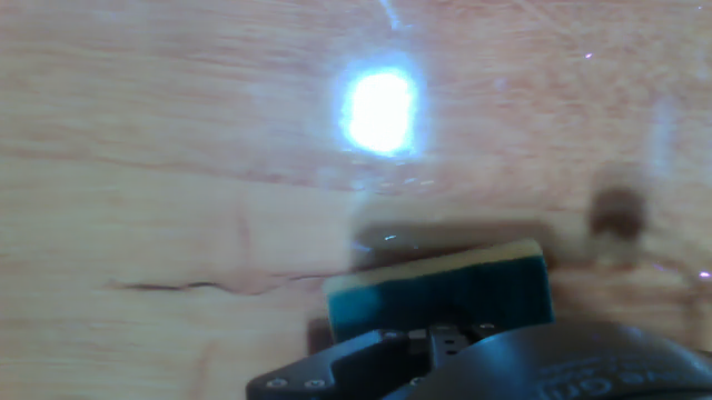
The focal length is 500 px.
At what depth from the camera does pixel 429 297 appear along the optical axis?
0.202 metres

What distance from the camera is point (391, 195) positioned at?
0.240 m

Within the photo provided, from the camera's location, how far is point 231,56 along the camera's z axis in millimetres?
237

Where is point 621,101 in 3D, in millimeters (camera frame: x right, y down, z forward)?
(120, -47, 234)

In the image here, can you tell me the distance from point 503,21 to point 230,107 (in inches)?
5.24

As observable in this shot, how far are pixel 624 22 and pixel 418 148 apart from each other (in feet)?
0.359

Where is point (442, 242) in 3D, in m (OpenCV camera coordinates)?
(0.038, 0.020, 0.241)

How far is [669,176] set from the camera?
0.776 ft

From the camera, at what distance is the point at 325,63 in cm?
23.6

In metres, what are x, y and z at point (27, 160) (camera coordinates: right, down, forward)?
(-0.161, -0.020, 0.243)

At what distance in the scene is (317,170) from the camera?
0.240 metres

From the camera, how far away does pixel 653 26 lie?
0.231 metres

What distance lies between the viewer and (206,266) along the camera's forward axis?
0.244m

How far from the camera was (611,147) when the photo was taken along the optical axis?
0.774 feet

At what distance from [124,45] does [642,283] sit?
0.887ft

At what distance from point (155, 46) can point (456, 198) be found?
159 mm

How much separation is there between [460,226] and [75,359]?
200 millimetres

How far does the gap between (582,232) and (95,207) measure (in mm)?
233
